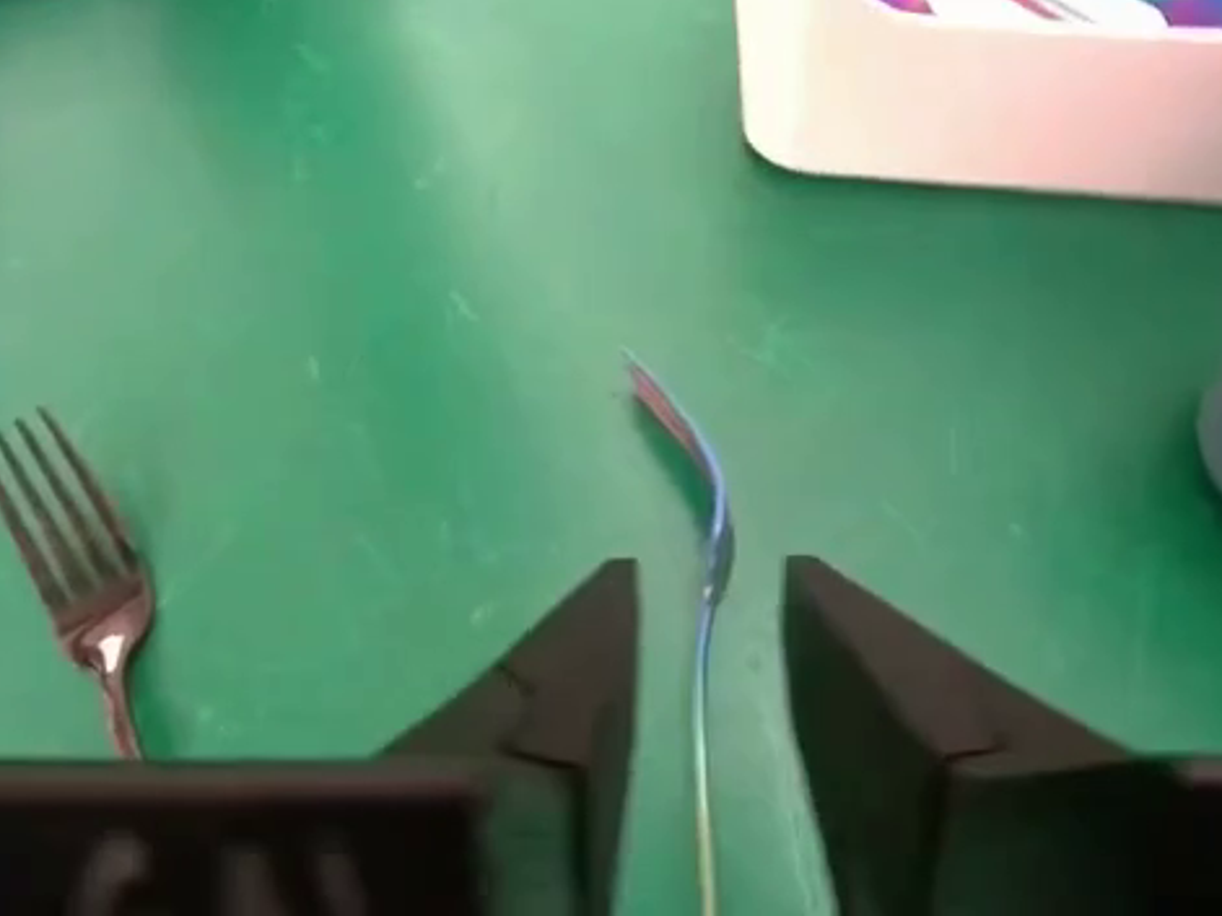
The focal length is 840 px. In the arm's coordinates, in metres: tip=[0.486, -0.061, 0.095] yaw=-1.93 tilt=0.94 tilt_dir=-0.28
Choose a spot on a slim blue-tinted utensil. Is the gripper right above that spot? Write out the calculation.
Slim blue-tinted utensil: at (717, 535)
Where the gripper would land: (715, 761)
Gap right in the picture: about 0.004 m
Gap up in the picture: about 0.053 m
Picture right, in the arm's axes = (cos(yaw), sin(yaw)) = (cos(-1.93), sin(-1.93)) = (-0.352, -0.936)
Picture up, in the arm's axes = (-sin(yaw), cos(yaw)) = (0.936, -0.352)
Move = gap right * picture right + gap up * picture up = 0.004 * (-0.352, -0.936) + 0.053 * (0.936, -0.352) = (0.048, -0.022) m
Target = tip + move = (0.486, -0.061) + (0.048, -0.022) = (0.534, -0.083) m
Distance to move = sqrt(0.048^2 + (-0.022)^2) = 0.053 m
Lined up (within 0.02 m)? 0.053 >= 0.02, so no
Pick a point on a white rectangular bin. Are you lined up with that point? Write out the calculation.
White rectangular bin: at (1005, 123)
Where the gripper would land: (715, 761)
Gap right in the picture: about 0.091 m
Gap up in the picture: about 0.160 m
Picture right, in the arm's axes = (cos(yaw), sin(yaw)) = (cos(-1.93), sin(-1.93)) = (-0.352, -0.936)
Picture up, in the arm's axes = (-sin(yaw), cos(yaw)) = (0.936, -0.352)
Move = gap right * picture right + gap up * picture up = 0.091 * (-0.352, -0.936) + 0.160 * (0.936, -0.352) = (0.118, -0.141) m
Target = tip + move = (0.486, -0.061) + (0.118, -0.141) = (0.604, -0.202) m
Distance to move = sqrt(0.118^2 + (-0.141)^2) = 0.184 m
Lined up (within 0.02 m)? 0.184 >= 0.02, so no
